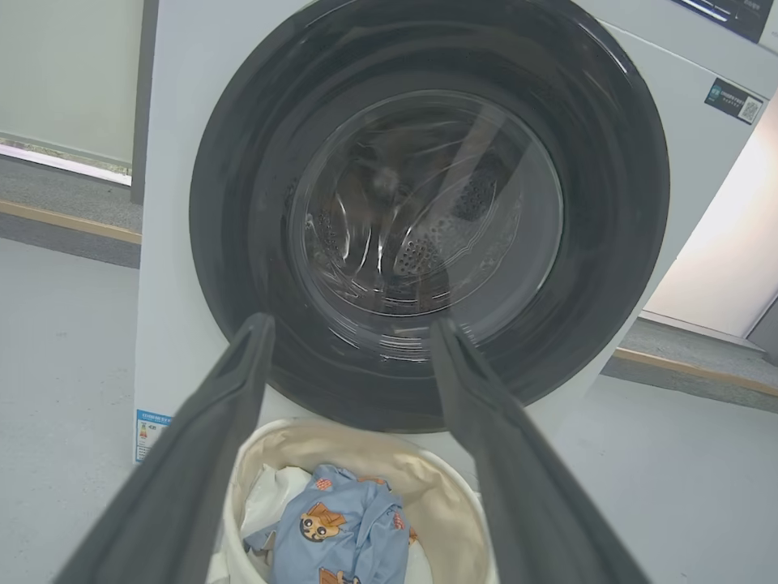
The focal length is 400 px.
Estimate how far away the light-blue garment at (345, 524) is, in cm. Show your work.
Real span ≈ 14.5 cm
Edge pixels: (274, 524), (408, 524)
Span in the image = 408 − 274 = 134 px
Depth = focal length × real span / span in the image = 400 × 14.5 / 134 = 43.3 cm
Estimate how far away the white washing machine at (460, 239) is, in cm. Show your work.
Real span ≈ 60.3 cm
Edge pixels: (143, 239), (686, 239)
Span in the image = 686 − 143 = 543 px
Depth = focal length × real span / span in the image = 400 × 60.3 / 543 = 44.4 cm
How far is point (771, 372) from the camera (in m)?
1.443
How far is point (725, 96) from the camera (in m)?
0.383
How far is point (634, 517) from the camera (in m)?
0.816
